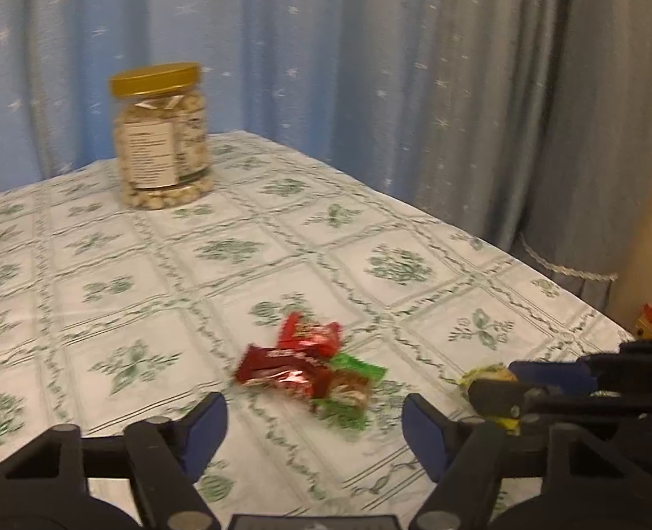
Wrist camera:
Q1. Find the depth of point (574,217).
A1. 1.034 m

Q2. Is the patterned tablecloth at (109,255) at less than 0.7 m from the camera? (yes/no)
A2. yes

Q3. Which is at a greater distance from the camera, the green-wrapped candy at (352,386) or point (499,333)?
A3. point (499,333)

Q4. Is point (252,157) located more distant from the camera compared to point (167,486)? (yes/no)
A4. yes

Q5. How far apart are the green-wrapped candy at (352,386) and point (574,217) in real space, point to point?
A5. 1.087 m

Q6. What's the distance from my viewpoint to point (180,518)?
A6. 0.057 m

Q7. What depth would a depth sensor at the camera report for point (650,93)?
A7. 0.811 m

